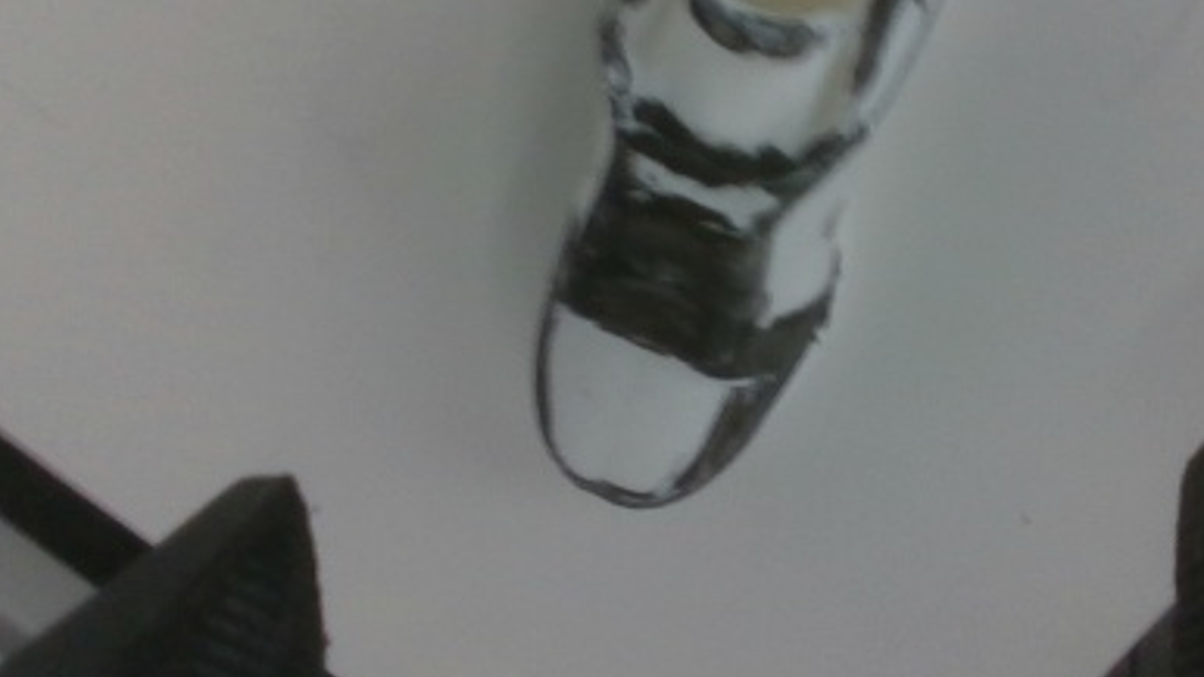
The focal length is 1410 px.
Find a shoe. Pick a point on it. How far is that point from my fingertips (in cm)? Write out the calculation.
Where the fingertips would meet: at (756, 580), depth ≈ 11.9 cm
Shoe: at (762, 29), depth ≈ 21.4 cm
Ahead = object depth − fingertip depth = 21.4 − 11.9 = 9.5 cm
Right of the fingertips ≈ 0.4 cm
Down from the fingertips ≈ -5.9 cm
Distance = √(ahead² + right² + down²) = √(9.5² + 0.4² + (-5.9)²) = 11.2 cm
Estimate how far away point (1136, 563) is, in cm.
29.9
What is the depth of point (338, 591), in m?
0.35
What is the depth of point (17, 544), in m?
0.42
